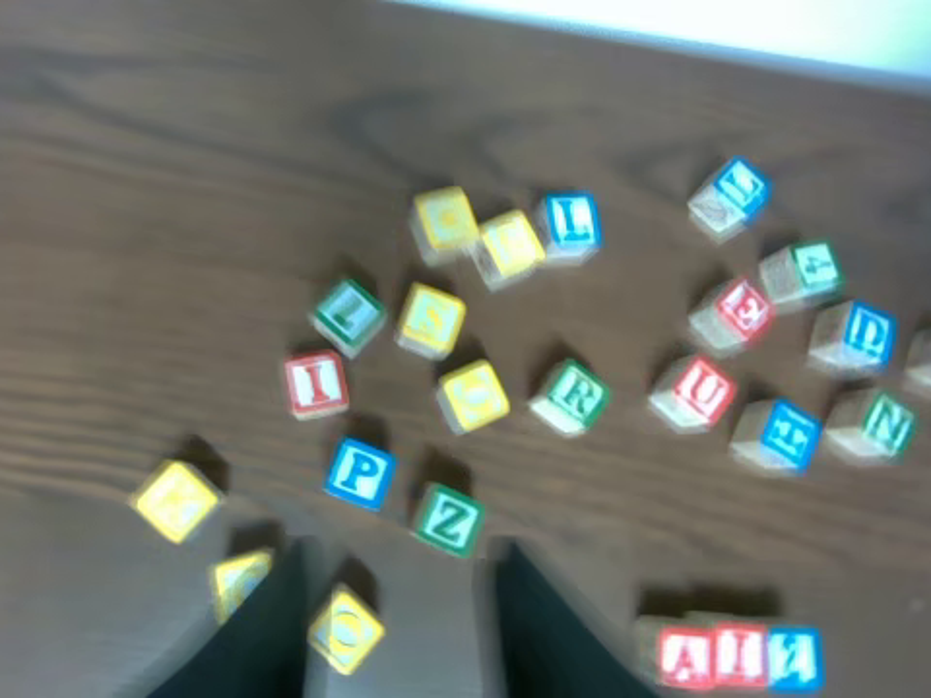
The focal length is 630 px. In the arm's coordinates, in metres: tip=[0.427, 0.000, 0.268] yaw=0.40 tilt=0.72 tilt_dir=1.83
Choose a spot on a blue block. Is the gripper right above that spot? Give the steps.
Blue block: at (363, 466)
Spot straight below the gripper: (333, 529)
Gap right in the picture ≈ 0.014 m
Gap up in the picture ≈ 0.033 m
Picture right, in the arm's axes = (cos(yaw), sin(yaw)) = (cos(0.40), sin(0.40)) = (0.921, 0.389)
Picture up, in the arm's axes = (-sin(yaw), cos(yaw)) = (-0.389, 0.921)
Move = gap right × picture right + gap up × picture up = 0.014 × (0.921, 0.389) + 0.033 × (-0.389, 0.921) = (0.000, 0.036) m
Goal = tip + move = (0.427, 0.000) + (0.000, 0.036) = (0.427, 0.036) m
Length of the move = √(0.000² + 0.036²) = 0.036 m
Lined up (within 0.02 m)? 0.036 ≥ 0.02, so no
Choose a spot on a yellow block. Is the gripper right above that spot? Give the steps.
Yellow block: at (173, 501)
Spot straight below the gripper: (333, 529)
Gap right in the picture ≈ -0.082 m
Gap up in the picture ≈ 0.014 m
Picture right, in the arm's axes = (cos(yaw), sin(yaw)) = (cos(0.40), sin(0.40)) = (0.921, 0.389)
Picture up, in the arm's axes = (-sin(yaw), cos(yaw)) = (-0.389, 0.921)
Move = gap right × picture right + gap up × picture up = -0.082 × (0.921, 0.389) + 0.014 × (-0.389, 0.921) = (-0.081, -0.019) m
Goal = tip + move = (0.427, 0.000) + (-0.081, -0.019) = (0.346, -0.019) m
Length of the move = √((-0.081)² + (-0.019)²) = 0.083 m
Lined up (within 0.02 m)? 0.083 ≥ 0.02, so no
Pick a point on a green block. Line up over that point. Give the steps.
Green block: at (450, 512)
Spot straight below the gripper: (333, 529)
Gap right in the picture ≈ 0.061 m
Gap up in the picture ≈ 0.010 m
Picture right, in the arm's axes = (cos(yaw), sin(yaw)) = (cos(0.40), sin(0.40)) = (0.921, 0.389)
Picture up, in the arm's axes = (-sin(yaw), cos(yaw)) = (-0.389, 0.921)
Move = gap right × picture right + gap up × picture up = 0.061 × (0.921, 0.389) + 0.010 × (-0.389, 0.921) = (0.052, 0.033) m
Goal = tip + move = (0.427, 0.000) + (0.052, 0.033) = (0.479, 0.033) m
Length of the move = √(0.052² + 0.033²) = 0.062 m
Already lined up (within 0.02 m)? 0.062 ≥ 0.02, so no
